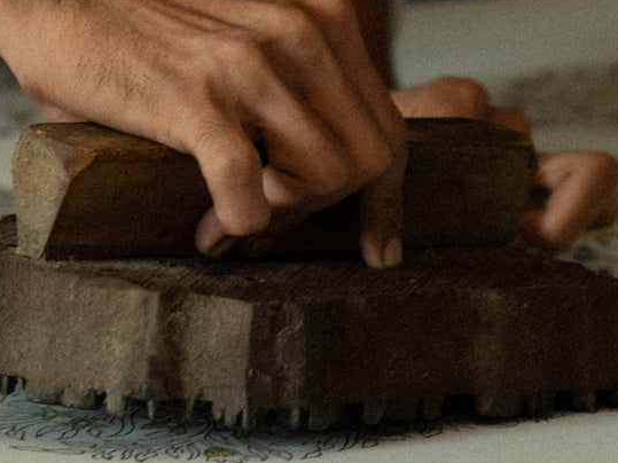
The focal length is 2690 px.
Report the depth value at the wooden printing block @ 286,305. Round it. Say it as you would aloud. eighty centimetres
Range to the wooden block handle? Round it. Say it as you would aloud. eighty-four centimetres
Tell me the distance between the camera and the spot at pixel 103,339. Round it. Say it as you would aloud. eighty-one centimetres
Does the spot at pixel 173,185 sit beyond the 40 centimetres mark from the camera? yes
